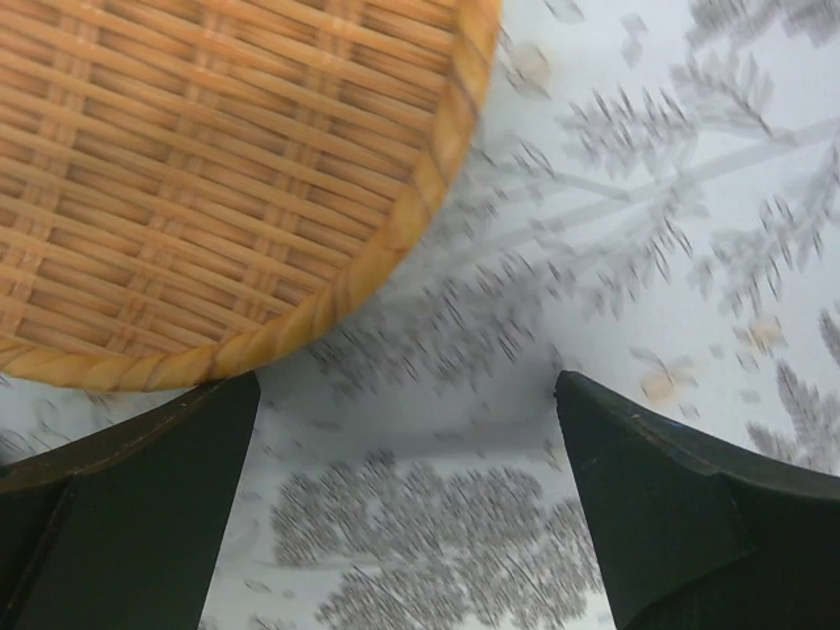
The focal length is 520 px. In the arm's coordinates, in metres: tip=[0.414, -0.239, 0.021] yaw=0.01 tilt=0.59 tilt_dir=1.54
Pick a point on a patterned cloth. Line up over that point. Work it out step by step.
Patterned cloth: pixel (407, 486)
Spot straight below the gripper: (404, 380)
Error right in the picture: about 0.002 m
Error up in the picture: about -0.037 m
Picture right, in the arm's axes = (cos(yaw), sin(yaw)) = (cos(0.01), sin(0.01)) = (1.000, 0.010)
Picture up, in the arm's axes = (-sin(yaw), cos(yaw)) = (-0.010, 1.000)
Move = error right * picture right + error up * picture up = 0.002 * (1.000, 0.010) + (-0.037) * (-0.010, 1.000) = (0.002, -0.037) m
New position = tip + move = (0.414, -0.239) + (0.002, -0.037) = (0.416, -0.276) m
Distance to move = sqrt(0.002^2 + (-0.037)^2) = 0.037 m
Already lined up (within 0.02 m)? 0.037 >= 0.02, so no
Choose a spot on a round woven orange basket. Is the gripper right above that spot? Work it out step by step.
Round woven orange basket: pixel (197, 158)
Spot straight below the gripper: (404, 380)
Error right in the picture: about -0.052 m
Error up in the picture: about 0.063 m
Picture right, in the arm's axes = (cos(yaw), sin(yaw)) = (cos(0.01), sin(0.01)) = (1.000, 0.010)
Picture up, in the arm's axes = (-sin(yaw), cos(yaw)) = (-0.010, 1.000)
Move = error right * picture right + error up * picture up = -0.052 * (1.000, 0.010) + 0.063 * (-0.010, 1.000) = (-0.053, 0.062) m
New position = tip + move = (0.414, -0.239) + (-0.053, 0.062) = (0.361, -0.177) m
Distance to move = sqrt((-0.053)^2 + 0.062^2) = 0.082 m
Lined up (within 0.02 m)? 0.082 >= 0.02, so no
